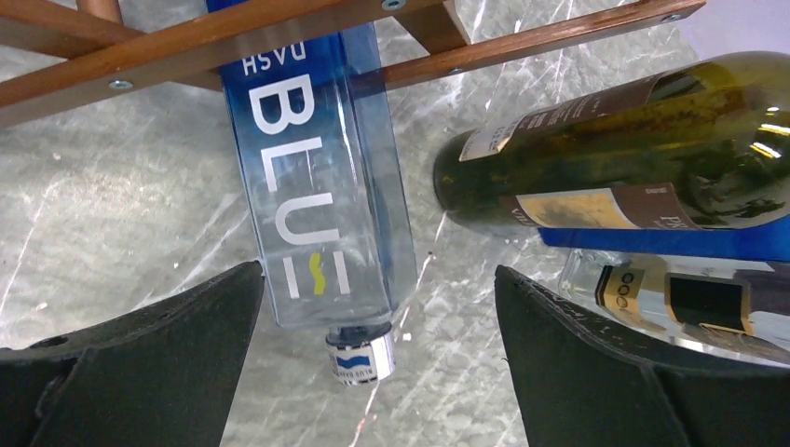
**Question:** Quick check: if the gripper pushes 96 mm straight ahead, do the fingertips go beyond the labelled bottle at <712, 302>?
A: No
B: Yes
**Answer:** B

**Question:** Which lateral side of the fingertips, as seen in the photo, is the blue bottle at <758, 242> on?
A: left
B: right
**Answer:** B

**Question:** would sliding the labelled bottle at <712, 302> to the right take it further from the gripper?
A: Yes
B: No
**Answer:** A

